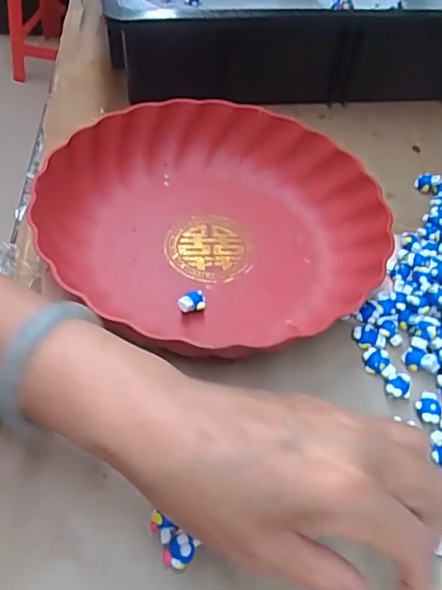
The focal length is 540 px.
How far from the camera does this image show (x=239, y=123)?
46.2 centimetres

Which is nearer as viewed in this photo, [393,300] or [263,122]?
[393,300]

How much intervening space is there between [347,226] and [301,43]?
206 millimetres

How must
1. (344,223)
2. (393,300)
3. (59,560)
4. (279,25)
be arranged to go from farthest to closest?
(279,25) > (344,223) > (393,300) > (59,560)

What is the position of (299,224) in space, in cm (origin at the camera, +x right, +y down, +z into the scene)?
(6.4, -5.7, 44.1)

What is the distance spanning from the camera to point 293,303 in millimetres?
386

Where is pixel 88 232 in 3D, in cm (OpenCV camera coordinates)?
(-10.0, -4.7, 40.6)

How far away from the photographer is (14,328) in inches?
9.36

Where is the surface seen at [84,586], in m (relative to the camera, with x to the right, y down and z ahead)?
(-0.066, 0.141, 0.254)

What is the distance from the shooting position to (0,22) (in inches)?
85.89

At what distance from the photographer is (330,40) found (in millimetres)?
516

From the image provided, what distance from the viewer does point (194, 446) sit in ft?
0.649

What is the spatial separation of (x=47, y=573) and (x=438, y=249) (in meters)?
0.352

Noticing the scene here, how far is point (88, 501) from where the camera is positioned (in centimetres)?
27.9

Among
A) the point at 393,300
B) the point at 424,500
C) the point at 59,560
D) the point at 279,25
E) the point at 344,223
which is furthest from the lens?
the point at 279,25

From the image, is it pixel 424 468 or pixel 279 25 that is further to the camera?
pixel 279 25

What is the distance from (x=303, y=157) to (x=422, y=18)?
0.200 metres

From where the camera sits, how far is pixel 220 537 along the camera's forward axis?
0.199m

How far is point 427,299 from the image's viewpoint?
368mm

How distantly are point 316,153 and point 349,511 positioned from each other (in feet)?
1.070

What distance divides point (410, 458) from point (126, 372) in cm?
12.2

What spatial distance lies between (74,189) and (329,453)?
0.302 metres
